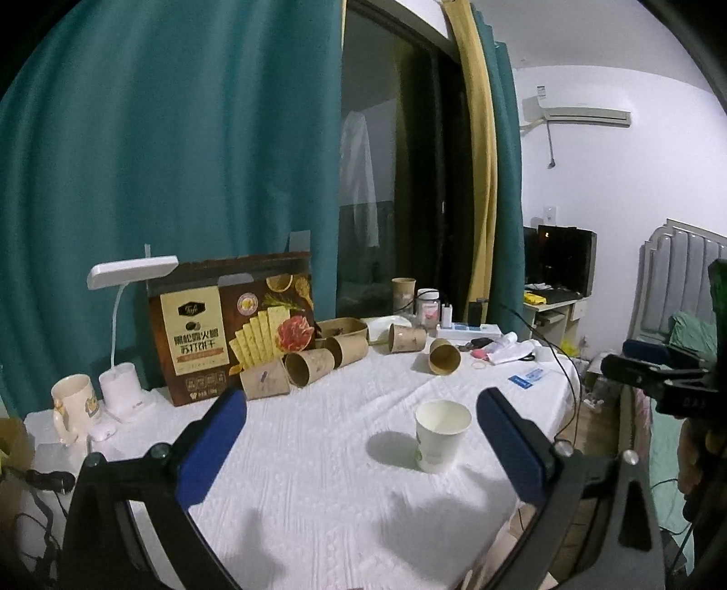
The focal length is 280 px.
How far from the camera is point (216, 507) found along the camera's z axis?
239 millimetres

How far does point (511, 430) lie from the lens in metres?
0.078

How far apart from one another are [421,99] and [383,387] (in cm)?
145.9

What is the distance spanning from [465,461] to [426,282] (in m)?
1.115

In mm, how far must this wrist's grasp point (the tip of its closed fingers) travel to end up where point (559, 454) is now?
93

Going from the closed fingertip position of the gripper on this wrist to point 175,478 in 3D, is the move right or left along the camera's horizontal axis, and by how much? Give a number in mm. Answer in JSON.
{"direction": "left", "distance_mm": 52}

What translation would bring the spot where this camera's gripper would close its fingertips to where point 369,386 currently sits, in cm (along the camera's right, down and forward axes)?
(1.8, 12.1, 41.4)

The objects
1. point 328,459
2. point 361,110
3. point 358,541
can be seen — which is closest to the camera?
point 358,541

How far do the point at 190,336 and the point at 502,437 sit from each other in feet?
1.625

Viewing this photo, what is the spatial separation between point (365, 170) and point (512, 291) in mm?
1053

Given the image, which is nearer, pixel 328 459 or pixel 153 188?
pixel 328 459

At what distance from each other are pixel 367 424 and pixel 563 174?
2.350 meters

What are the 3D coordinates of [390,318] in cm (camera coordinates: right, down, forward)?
(8.2, 2.6, 76.4)

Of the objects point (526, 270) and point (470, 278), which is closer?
point (470, 278)

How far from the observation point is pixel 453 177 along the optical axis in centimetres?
121.2

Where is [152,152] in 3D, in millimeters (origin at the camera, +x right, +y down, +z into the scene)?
(-415, -314, 373)

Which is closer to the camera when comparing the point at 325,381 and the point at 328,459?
the point at 328,459

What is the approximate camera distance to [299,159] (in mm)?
569

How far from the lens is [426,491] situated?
28.7cm

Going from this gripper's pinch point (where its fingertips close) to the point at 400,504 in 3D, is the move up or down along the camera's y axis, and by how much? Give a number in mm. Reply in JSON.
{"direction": "down", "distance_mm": 196}

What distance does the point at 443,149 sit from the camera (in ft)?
3.868

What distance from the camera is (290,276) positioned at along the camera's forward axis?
541mm

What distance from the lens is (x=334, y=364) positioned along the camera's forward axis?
59.0cm

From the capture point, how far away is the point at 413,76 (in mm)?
1151

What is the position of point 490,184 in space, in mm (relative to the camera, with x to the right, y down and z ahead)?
(562, -545, 1031)

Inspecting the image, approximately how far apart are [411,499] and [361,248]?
4.723ft

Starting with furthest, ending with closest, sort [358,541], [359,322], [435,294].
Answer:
[435,294] → [359,322] → [358,541]
